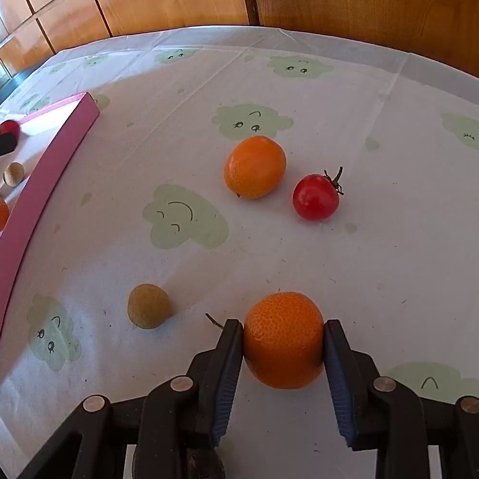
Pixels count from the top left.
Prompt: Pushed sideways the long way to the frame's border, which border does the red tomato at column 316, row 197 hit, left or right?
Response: left

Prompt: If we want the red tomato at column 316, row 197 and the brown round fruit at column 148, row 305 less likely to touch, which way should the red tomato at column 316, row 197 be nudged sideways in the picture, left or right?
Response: right

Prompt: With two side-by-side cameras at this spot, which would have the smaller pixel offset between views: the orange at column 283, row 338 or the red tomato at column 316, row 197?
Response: the red tomato

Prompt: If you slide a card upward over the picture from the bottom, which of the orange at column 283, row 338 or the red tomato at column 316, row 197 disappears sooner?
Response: the orange

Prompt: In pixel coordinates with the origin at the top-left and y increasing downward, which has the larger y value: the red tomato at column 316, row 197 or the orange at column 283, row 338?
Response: the orange

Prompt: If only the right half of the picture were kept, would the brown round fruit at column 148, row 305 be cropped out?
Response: yes

